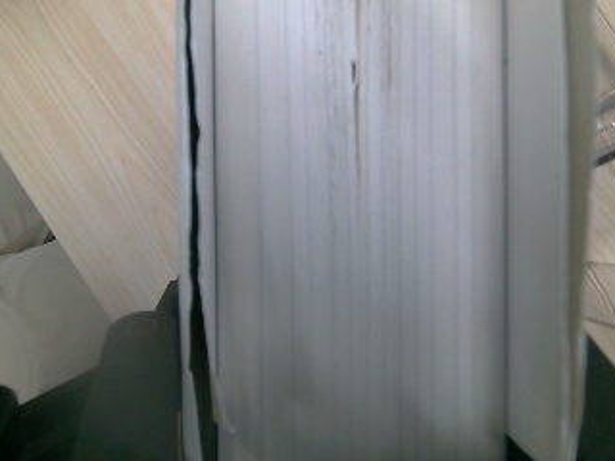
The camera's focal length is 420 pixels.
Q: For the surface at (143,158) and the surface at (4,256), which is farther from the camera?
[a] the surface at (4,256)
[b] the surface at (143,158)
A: [a] the surface at (4,256)
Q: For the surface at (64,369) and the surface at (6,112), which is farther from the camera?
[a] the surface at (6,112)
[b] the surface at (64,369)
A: [b] the surface at (64,369)
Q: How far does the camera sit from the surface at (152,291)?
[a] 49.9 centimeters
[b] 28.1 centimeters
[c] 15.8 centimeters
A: [b] 28.1 centimeters
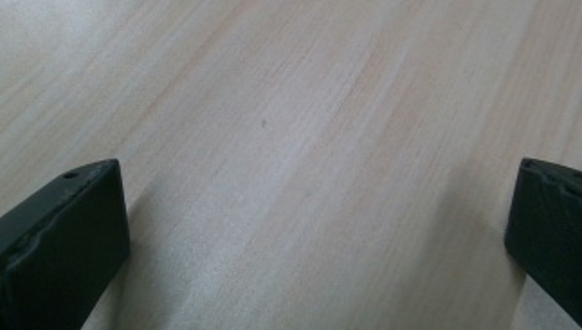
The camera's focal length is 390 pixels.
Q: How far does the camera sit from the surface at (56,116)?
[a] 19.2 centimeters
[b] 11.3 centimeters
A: [b] 11.3 centimeters
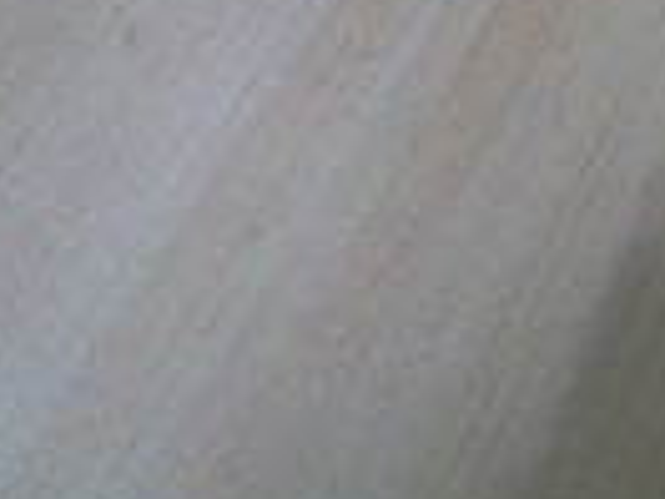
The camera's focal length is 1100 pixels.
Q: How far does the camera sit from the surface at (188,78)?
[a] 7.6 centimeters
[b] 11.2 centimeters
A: [b] 11.2 centimeters
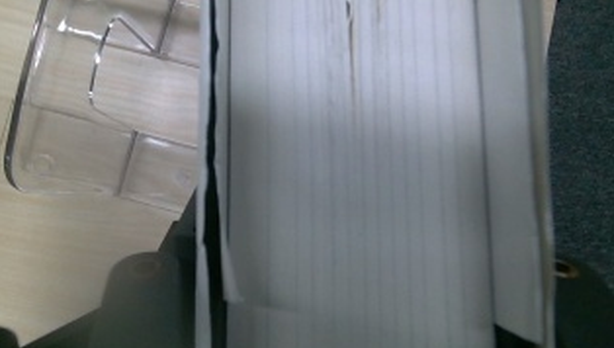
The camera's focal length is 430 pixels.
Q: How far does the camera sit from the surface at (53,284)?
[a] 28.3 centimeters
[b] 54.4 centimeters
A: [a] 28.3 centimeters
